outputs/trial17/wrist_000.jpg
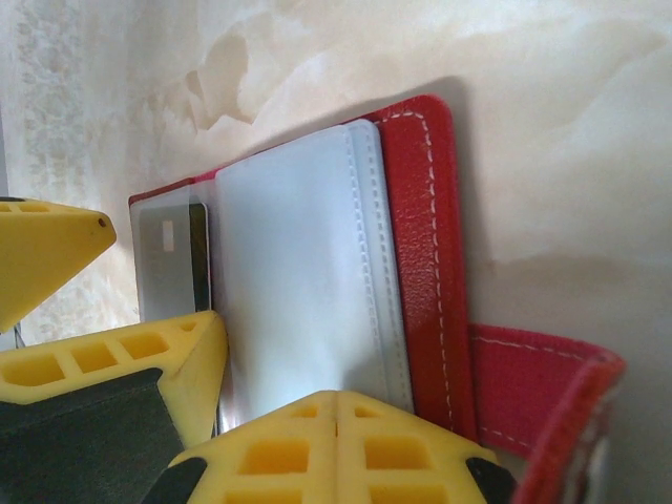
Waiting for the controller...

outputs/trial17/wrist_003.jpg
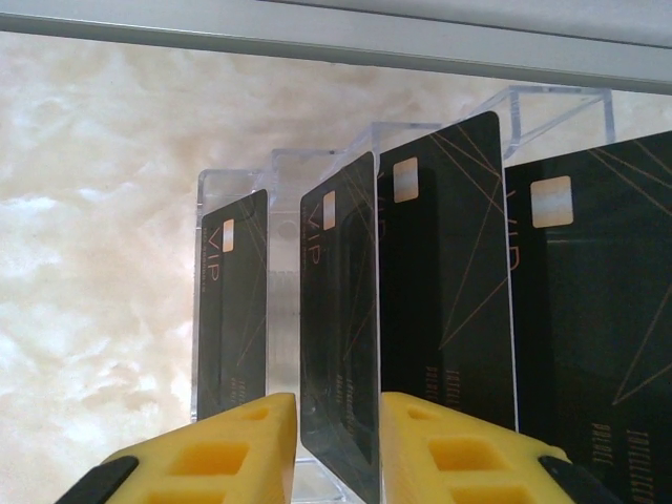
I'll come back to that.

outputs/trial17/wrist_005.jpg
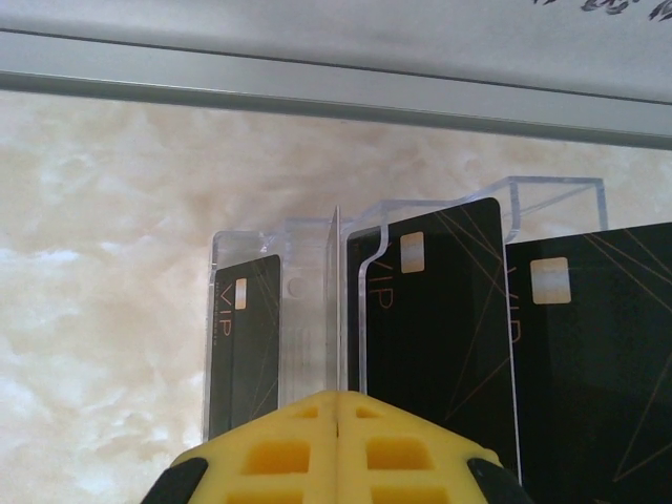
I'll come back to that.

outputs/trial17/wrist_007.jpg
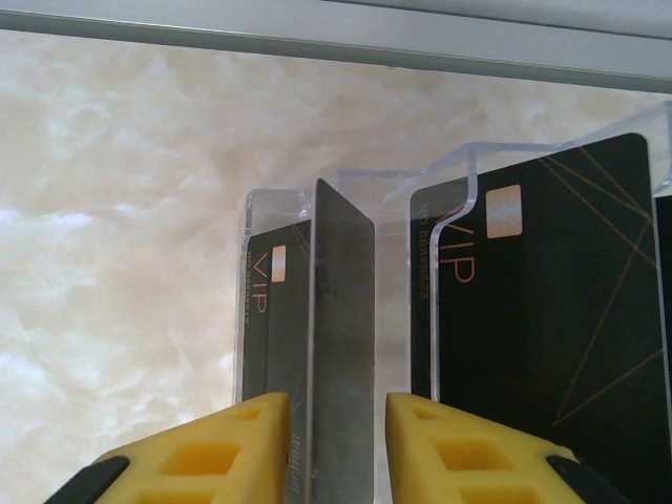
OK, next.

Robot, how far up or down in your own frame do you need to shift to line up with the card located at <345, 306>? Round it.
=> 2 centimetres up
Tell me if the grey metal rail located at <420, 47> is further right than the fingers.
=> yes
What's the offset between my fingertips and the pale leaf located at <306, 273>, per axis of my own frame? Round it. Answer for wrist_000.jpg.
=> 1 centimetre to the left, then 3 centimetres up, then 2 centimetres forward
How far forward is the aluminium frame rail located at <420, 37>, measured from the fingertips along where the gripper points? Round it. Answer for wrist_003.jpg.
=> 17 centimetres
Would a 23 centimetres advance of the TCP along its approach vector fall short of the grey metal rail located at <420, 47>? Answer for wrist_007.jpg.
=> no
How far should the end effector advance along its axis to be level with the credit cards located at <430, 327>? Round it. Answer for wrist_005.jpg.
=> 2 centimetres
